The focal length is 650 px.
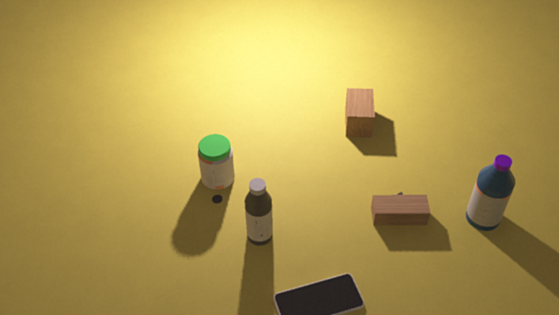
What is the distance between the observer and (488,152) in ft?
4.679

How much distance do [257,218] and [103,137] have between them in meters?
0.471

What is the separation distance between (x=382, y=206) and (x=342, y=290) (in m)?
0.189

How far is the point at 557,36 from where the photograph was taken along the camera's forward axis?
1690 millimetres

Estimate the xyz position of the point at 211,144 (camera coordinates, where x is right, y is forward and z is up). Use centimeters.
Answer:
(-13.6, 130.6, 2.6)

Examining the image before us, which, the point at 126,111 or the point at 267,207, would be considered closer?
the point at 267,207

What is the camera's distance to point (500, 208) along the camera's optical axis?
1.238m

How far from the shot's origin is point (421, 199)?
4.236ft

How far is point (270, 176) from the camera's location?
54.48 inches

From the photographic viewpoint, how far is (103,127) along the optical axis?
4.872 ft

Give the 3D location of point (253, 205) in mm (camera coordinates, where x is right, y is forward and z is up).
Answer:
(-47, 1183, -86)

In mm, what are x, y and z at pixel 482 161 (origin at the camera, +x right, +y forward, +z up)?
(433, 1410, -7)

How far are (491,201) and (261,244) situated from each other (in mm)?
437

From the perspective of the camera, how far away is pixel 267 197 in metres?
1.187

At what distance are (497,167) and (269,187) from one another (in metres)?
0.452

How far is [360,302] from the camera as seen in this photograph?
1176 millimetres

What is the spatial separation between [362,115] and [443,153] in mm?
193

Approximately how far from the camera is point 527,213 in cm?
131.6

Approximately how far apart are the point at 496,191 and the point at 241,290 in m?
0.497
